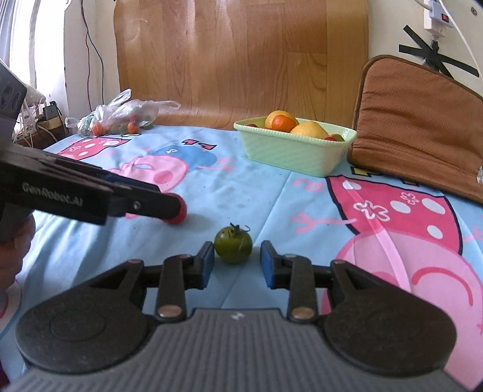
For the green tomato at (234, 245) versus the brown cushion at (418, 123) in the camera frame, the vertical direction is down.
If the robot picked up the wooden board at (232, 60), it would carry it to the brown cushion at (418, 123) by moving it to the right in the frame.
If the brown cushion at (418, 123) were picked up and set down at the green tomato at (234, 245), it would have traveled across the image to the left.
the brown cushion at (418, 123) is the destination; in depth from the camera, the green tomato at (234, 245) goes farther
